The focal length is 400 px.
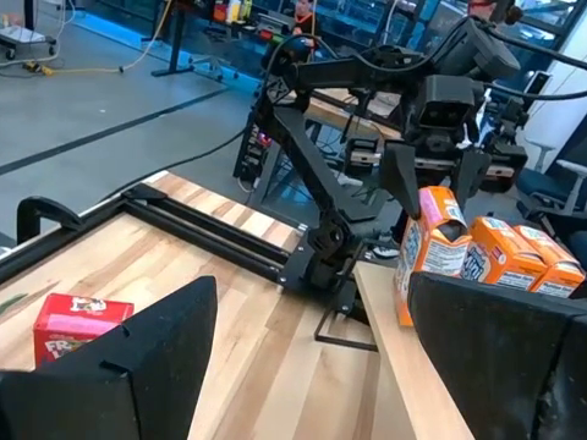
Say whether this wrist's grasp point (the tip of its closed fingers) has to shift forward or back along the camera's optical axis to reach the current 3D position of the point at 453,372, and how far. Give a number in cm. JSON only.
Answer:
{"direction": "back", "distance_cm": 2.2}

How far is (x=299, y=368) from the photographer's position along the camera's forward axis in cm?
51.8

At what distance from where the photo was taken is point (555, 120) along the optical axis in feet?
11.43

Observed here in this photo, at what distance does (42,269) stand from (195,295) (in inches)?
20.64

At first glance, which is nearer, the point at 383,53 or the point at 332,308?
the point at 383,53

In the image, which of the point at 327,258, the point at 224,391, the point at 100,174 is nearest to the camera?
the point at 224,391

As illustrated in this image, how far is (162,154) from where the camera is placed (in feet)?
8.91

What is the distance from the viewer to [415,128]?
17.58 inches

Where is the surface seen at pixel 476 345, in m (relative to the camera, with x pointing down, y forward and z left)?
(0.024, 0.077, -0.035)

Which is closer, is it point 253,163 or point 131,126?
point 253,163

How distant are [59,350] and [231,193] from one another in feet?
7.37

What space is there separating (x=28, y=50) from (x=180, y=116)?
144.0cm

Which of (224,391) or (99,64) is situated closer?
(224,391)

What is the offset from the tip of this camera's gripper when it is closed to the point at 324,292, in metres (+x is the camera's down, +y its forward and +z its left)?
(0.096, 0.524, -0.044)

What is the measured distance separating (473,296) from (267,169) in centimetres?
199.0

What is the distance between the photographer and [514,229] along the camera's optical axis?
417 millimetres

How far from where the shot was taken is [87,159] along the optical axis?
234.0cm

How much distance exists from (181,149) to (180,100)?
1.10 m

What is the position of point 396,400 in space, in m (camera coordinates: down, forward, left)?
(0.159, 0.351, -0.091)

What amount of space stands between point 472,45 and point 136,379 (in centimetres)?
47.2

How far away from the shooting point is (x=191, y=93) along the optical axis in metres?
4.00

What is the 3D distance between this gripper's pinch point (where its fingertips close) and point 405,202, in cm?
32.9

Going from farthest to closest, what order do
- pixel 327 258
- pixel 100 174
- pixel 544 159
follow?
pixel 544 159 → pixel 100 174 → pixel 327 258

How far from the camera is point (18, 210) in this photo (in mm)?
568

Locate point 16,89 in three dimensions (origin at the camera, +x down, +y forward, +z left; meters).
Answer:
(-0.965, 2.818, 2.051)

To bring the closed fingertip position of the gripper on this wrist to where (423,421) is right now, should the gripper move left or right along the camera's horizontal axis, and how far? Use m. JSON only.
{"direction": "right", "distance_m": 0.102}

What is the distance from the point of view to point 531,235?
414mm
